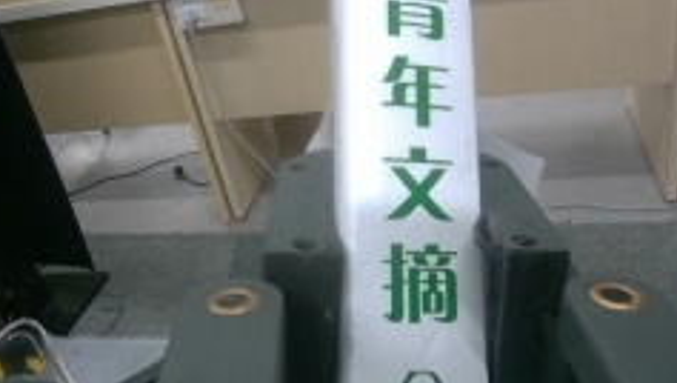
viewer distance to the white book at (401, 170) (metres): 0.09
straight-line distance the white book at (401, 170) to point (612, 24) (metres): 1.42
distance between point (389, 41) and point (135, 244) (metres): 1.84
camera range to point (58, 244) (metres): 1.47
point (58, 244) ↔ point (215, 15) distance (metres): 0.66
